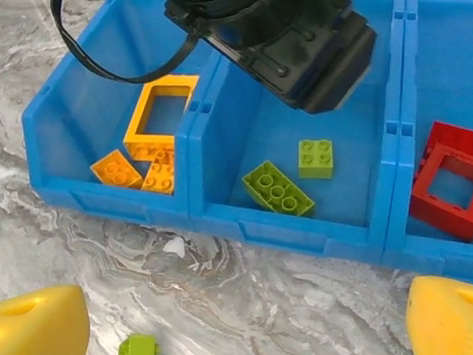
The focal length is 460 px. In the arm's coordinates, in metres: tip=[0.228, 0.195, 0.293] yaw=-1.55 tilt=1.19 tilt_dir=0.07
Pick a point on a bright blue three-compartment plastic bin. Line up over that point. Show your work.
Bright blue three-compartment plastic bin: at (287, 229)
Spot straight below the gripper: below the image
Offset right in the image ≈ 0.004 m
Offset up in the image ≈ 0.144 m
Image right, in the arm's axes = (cos(yaw), sin(yaw)) = (cos(-1.55), sin(-1.55)) = (0.021, -1.000)
Image up, in the arm's axes = (-sin(yaw), cos(yaw)) = (1.000, 0.021)
Move = offset right * image right + offset up * image up = 0.004 * (0.021, -1.000) + 0.144 * (1.000, 0.021) = (0.144, -0.001) m
New position = tip + move = (0.228, 0.195) + (0.144, -0.001) = (0.372, 0.194) m
Length of the move = sqrt(0.144^2 + (-0.001)^2) = 0.144 m
Lined up before the move (within 0.02 m)? 0.144 >= 0.02, so no
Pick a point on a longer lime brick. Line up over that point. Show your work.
Longer lime brick: at (275, 188)
Spot straight below the gripper: below the image
Offset right in the image ≈ -0.005 m
Offset up in the image ≈ 0.204 m
Image right, in the arm's axes = (cos(yaw), sin(yaw)) = (cos(-1.55), sin(-1.55)) = (0.021, -1.000)
Image up, in the arm's axes = (-sin(yaw), cos(yaw)) = (1.000, 0.021)
Move = offset right * image right + offset up * image up = -0.005 * (0.021, -1.000) + 0.204 * (1.000, 0.021) = (0.204, 0.009) m
New position = tip + move = (0.228, 0.195) + (0.204, 0.009) = (0.432, 0.204) m
Length of the move = sqrt(0.204^2 + 0.009^2) = 0.204 m
Lined up before the move (within 0.02 m)? 0.204 >= 0.02, so no
